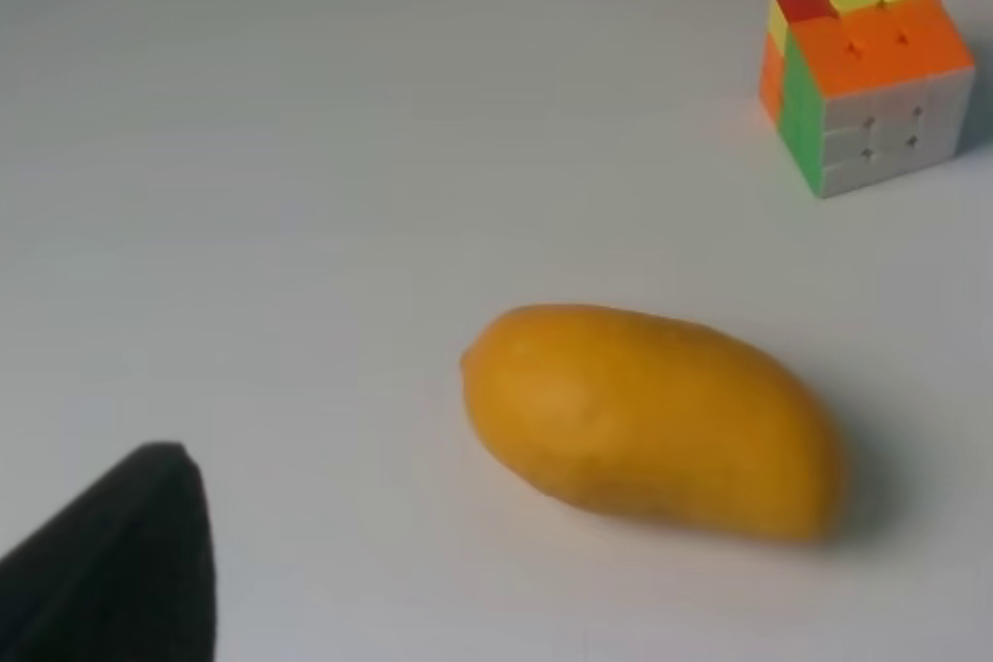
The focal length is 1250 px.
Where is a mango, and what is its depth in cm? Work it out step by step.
Location: (629, 414)
Edge pixels: (463, 389), (842, 447)
Size in the image = sqrt((842 - 463)^2 + (447 - 389)^2) = 383 px
True size: about 11.6 cm
Depth = focal length * true size / size in the image = 1250 * 11.6 / 383 = 37.9 cm
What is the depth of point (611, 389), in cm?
36.9
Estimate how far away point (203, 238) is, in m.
0.487
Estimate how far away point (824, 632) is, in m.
0.380
